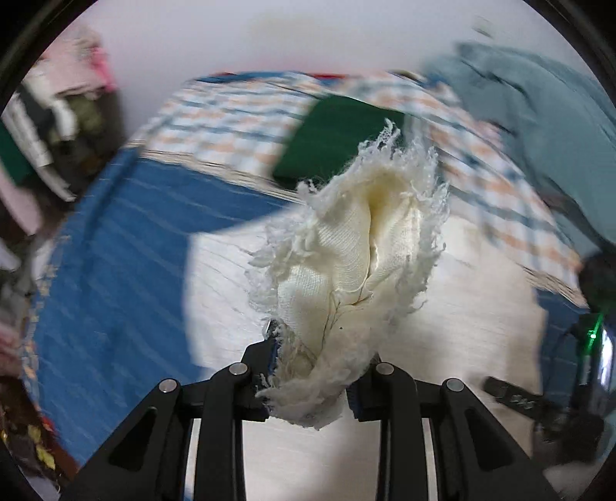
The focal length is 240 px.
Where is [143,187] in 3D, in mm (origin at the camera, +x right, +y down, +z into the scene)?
(-344, -149, 388)

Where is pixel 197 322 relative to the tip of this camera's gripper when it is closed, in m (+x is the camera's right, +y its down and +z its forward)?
(-0.133, 0.040, 0.124)

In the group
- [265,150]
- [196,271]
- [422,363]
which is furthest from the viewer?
[265,150]

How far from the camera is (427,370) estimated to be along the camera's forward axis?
0.201 m

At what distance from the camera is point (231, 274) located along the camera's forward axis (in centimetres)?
27.8

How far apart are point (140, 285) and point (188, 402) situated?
0.993ft

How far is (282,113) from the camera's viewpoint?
0.476 metres

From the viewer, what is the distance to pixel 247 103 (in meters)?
0.531

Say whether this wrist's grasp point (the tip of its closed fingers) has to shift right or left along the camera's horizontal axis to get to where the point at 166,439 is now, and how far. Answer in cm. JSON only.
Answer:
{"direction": "left", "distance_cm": 3.9}

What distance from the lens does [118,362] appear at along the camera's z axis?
8.90 inches

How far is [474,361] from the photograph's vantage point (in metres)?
0.192

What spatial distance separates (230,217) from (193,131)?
0.342 meters

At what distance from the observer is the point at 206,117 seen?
1.673ft

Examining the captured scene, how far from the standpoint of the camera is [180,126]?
1.646 ft

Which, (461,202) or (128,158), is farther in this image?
(128,158)

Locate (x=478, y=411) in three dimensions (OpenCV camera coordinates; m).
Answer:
(0.052, 0.047, 0.047)

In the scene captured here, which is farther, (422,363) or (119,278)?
(119,278)

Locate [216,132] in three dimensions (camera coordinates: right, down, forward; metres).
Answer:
(-0.214, -0.294, 0.461)

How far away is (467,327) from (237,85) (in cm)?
89.3

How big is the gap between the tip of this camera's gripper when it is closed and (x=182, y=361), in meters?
0.197

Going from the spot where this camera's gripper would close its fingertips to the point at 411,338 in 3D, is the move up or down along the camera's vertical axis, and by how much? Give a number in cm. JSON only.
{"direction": "down", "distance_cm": 4.7}

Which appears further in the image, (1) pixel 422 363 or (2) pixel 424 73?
(2) pixel 424 73

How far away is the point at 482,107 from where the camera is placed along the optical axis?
15.26 inches

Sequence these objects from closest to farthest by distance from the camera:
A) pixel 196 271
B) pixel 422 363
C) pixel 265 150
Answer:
pixel 422 363 < pixel 196 271 < pixel 265 150

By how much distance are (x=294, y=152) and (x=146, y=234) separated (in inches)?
11.17

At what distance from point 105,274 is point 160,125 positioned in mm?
471

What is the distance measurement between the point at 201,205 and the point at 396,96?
51.8cm
